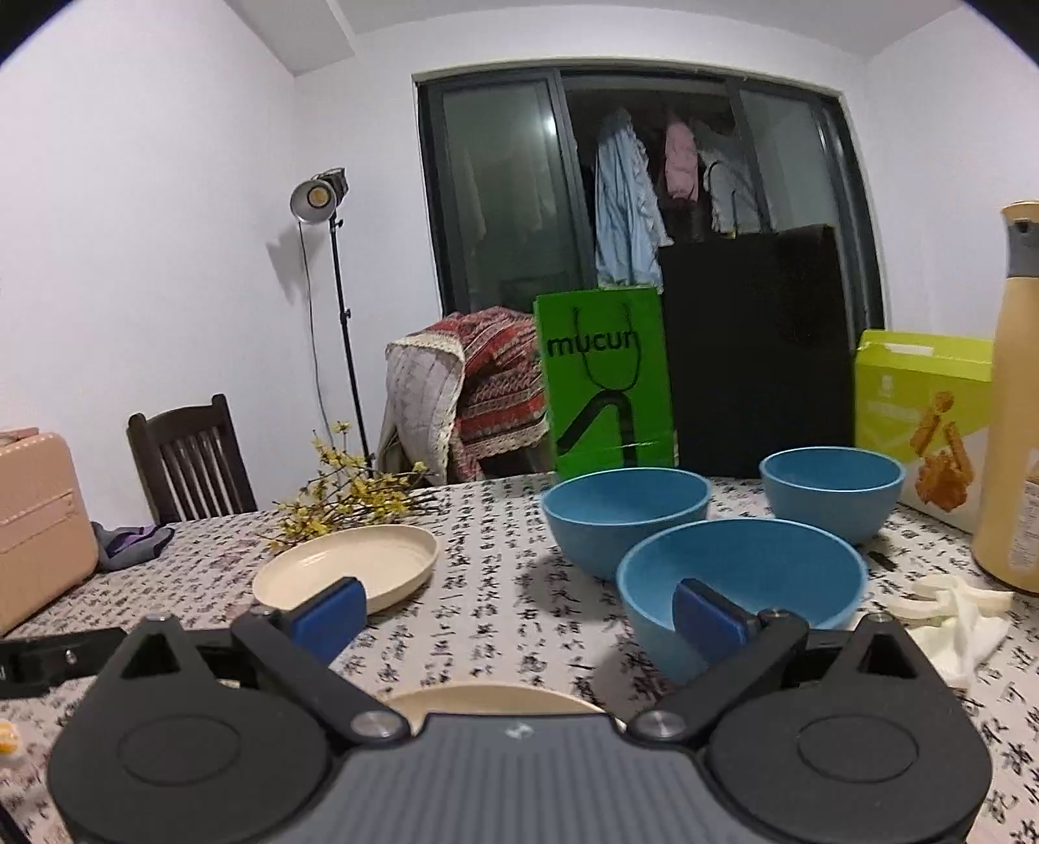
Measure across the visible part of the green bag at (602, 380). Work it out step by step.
Real size ~ 18.0 cm
Opposite edges: (544, 387), (668, 373)
Size in pixels = sqrt((668 - 544)**2 + (387 - 373)**2) = 125 px
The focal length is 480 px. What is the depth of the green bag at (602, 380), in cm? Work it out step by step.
Distance = focal length * real size / size in pixels = 480 * 18.0 / 125 = 69.1 cm
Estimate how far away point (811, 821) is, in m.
0.034
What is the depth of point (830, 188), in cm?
199.5
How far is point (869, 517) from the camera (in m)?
0.345
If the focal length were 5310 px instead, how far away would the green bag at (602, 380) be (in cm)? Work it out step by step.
Distance = focal length * real size / size in pixels = 5310 * 18.0 / 125 = 764.6 cm
